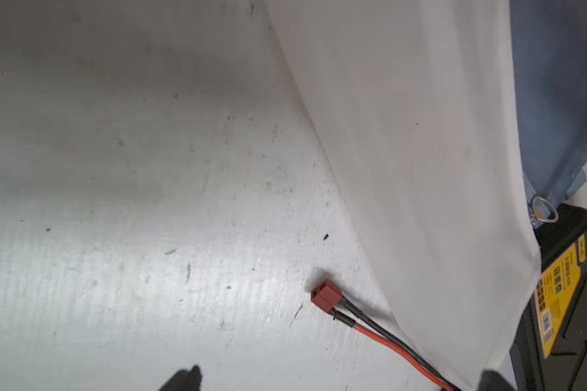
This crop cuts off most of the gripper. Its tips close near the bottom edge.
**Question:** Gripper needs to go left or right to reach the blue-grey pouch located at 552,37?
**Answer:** right

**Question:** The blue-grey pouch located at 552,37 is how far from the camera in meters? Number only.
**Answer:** 0.23

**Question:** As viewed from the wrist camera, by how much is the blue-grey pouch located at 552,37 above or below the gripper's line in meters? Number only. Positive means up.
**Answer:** 0.07

